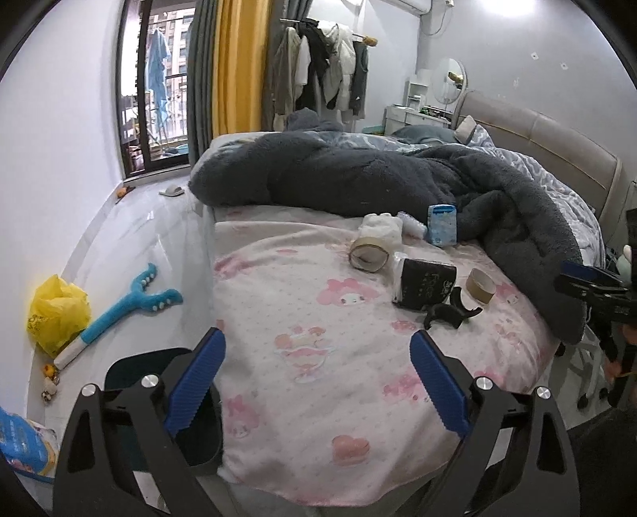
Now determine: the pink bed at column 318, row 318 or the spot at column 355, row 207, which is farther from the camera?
The spot at column 355, row 207.

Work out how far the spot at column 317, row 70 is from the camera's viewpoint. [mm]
1485 millimeters.

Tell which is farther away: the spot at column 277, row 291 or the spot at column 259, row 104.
The spot at column 259, row 104.

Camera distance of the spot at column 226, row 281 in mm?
304 millimeters.

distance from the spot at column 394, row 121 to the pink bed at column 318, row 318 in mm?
2543 millimeters.

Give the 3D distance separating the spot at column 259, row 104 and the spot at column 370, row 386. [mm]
2068 millimeters.

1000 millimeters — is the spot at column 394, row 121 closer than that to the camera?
No.

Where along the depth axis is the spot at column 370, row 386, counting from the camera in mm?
195 millimeters.

